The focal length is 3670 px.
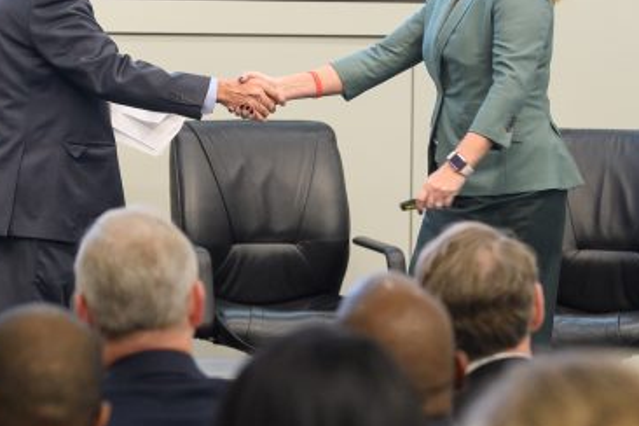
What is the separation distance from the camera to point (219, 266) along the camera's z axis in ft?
35.2

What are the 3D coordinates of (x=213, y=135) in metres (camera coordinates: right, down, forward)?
(-0.31, -0.23, 10.86)

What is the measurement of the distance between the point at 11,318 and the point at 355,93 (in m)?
5.82

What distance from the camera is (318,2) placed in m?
11.9

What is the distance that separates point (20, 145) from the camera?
8.85 metres

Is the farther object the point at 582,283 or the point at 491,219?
the point at 582,283

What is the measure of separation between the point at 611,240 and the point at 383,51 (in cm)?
138

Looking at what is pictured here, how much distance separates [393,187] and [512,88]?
3.43 meters

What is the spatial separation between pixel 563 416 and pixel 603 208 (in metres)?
8.58

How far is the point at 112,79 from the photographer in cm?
886

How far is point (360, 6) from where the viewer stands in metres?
11.9

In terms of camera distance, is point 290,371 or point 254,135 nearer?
point 290,371

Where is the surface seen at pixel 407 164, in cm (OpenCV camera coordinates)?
(29, -16, 1206)

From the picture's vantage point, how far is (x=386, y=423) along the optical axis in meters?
3.46

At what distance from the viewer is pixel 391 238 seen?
1209 centimetres

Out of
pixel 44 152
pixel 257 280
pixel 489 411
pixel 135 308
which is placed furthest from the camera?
pixel 257 280

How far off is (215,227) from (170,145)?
43 centimetres

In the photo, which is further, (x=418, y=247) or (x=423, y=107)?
(x=423, y=107)

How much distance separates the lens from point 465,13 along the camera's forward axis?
888cm

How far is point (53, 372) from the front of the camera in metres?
4.16

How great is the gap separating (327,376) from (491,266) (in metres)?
2.51

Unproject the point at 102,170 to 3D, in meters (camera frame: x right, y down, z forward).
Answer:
(-0.53, -0.10, 8.96)

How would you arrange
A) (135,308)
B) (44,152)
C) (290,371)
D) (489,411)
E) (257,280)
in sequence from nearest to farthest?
(489,411) → (290,371) → (135,308) → (44,152) → (257,280)
